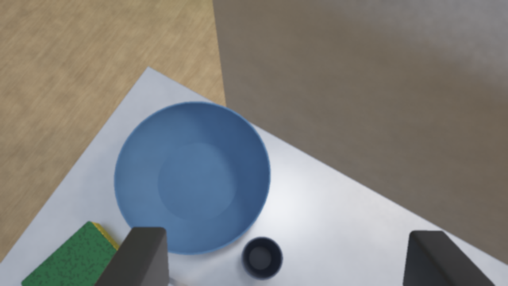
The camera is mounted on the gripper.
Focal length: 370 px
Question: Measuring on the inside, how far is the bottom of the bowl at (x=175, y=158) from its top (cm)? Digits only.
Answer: 4.9

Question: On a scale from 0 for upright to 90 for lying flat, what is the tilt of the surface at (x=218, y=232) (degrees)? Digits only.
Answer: 49

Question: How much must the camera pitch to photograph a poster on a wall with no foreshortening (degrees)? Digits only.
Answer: 73

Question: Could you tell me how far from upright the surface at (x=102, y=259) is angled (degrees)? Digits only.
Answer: 90

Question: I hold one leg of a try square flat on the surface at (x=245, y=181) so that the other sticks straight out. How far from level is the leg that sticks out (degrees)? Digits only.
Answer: 56

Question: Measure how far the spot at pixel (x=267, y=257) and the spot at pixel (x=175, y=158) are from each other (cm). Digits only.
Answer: 18.6

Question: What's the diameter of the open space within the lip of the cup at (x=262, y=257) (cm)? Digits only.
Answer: 4.5

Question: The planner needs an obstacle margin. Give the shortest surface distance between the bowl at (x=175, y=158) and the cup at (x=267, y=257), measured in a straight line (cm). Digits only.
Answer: 1.1

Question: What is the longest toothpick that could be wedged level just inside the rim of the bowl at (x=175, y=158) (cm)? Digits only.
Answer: 19.4

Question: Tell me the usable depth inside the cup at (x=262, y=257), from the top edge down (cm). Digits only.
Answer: 6.2

